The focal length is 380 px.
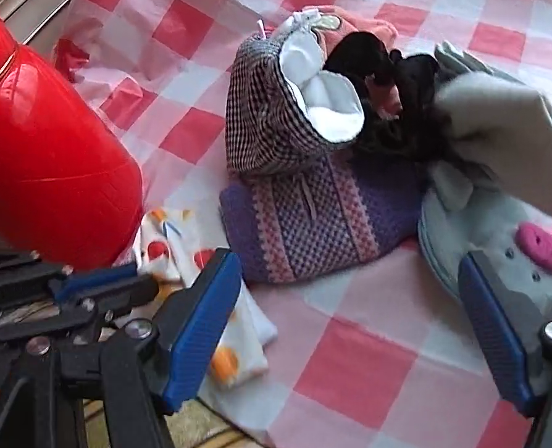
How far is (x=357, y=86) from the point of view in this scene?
0.226 meters

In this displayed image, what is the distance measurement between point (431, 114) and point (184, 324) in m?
0.186

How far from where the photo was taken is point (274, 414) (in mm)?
211

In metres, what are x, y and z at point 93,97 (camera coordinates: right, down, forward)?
(-0.209, -0.127, 0.371)

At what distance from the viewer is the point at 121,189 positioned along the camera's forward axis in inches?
11.19

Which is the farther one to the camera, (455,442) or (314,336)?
(314,336)

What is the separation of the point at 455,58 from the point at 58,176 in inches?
10.77

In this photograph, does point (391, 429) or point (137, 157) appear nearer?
point (391, 429)

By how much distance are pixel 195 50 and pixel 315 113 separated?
270 millimetres

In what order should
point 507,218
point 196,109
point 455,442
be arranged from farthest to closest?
point 196,109
point 507,218
point 455,442

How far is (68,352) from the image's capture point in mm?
82

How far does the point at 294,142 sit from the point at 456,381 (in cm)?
16.4

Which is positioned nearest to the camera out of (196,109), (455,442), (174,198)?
(455,442)

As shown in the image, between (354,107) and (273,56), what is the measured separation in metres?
0.055

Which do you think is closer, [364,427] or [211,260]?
[211,260]

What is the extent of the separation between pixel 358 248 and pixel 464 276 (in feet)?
0.405

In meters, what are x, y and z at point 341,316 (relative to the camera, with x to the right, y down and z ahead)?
(0.038, 0.058, 0.226)

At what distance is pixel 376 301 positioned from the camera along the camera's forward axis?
0.223 m

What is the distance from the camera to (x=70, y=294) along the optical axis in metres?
0.180

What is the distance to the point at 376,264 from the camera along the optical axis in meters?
0.232

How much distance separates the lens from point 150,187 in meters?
0.324

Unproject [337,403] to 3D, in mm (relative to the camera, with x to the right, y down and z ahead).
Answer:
(31, 107, 204)

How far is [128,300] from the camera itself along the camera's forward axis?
190 millimetres
